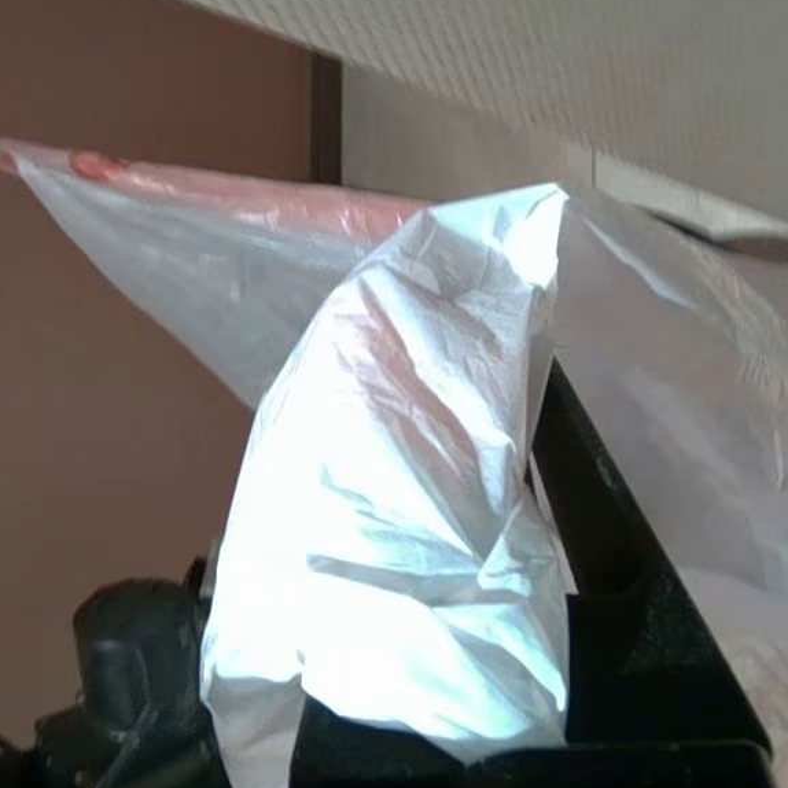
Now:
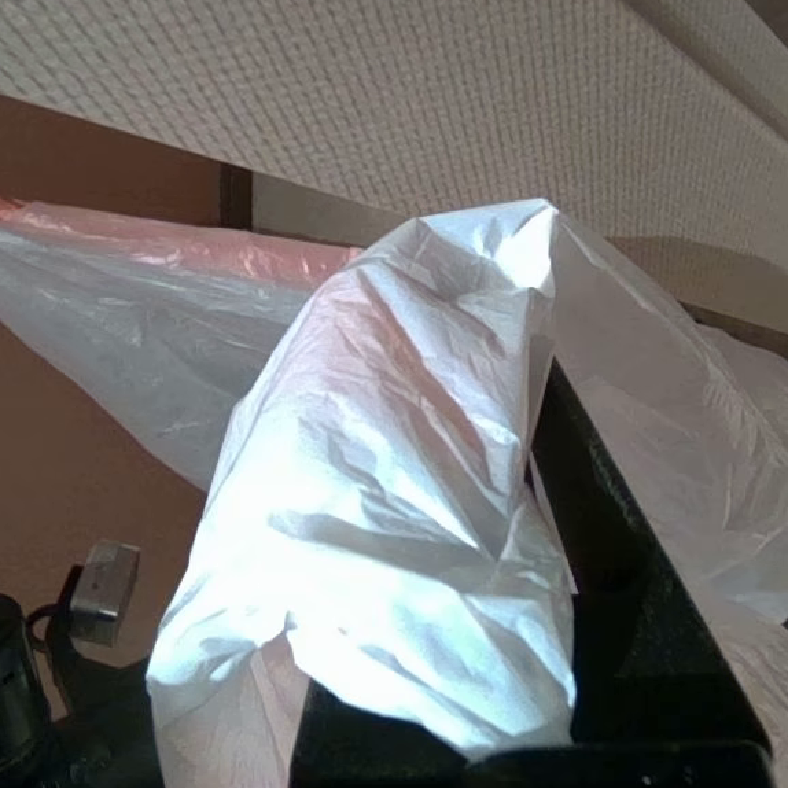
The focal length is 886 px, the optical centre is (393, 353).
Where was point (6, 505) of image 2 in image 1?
[109, 451]
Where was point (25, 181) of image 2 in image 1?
[124, 139]
